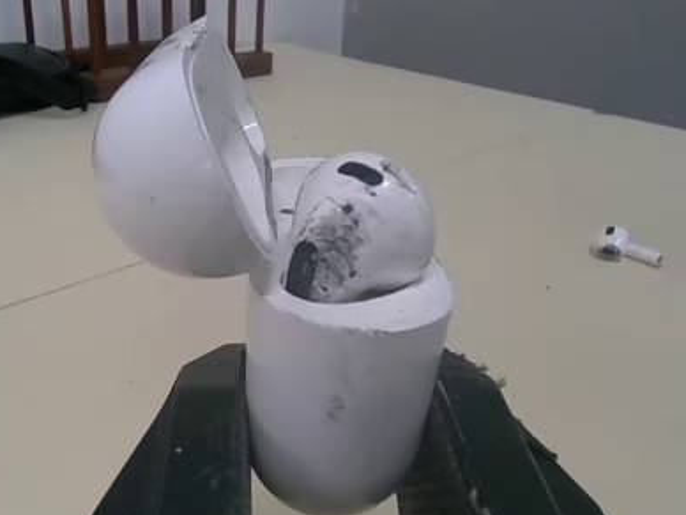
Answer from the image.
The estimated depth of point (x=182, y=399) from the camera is 70 millimetres.
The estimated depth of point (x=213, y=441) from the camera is 64 millimetres.
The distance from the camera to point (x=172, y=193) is 64 millimetres.
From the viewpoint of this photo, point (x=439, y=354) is 72 millimetres away.
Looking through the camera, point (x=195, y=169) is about 64 millimetres away.
